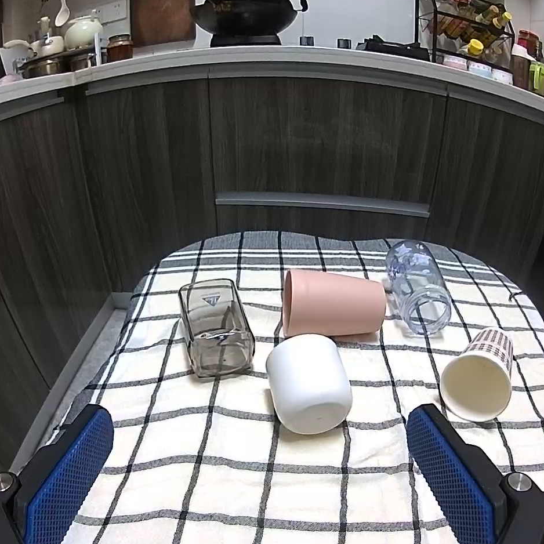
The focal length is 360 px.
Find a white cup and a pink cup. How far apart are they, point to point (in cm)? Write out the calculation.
White cup: pixel (310, 387), depth ≈ 26.6 cm
Pink cup: pixel (323, 303), depth ≈ 35.5 cm
Offset across the image ≈ 6.9 cm
Depth offset = 35.5 - 26.6 = 8.9 cm
Straight-line distance = sqrt(offset across the image^2 + depth offset^2) = sqrt(6.9^2 + 8.9^2) = 11.3 cm
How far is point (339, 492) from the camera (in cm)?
24.5
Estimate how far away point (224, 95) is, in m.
0.746
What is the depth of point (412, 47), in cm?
77.4
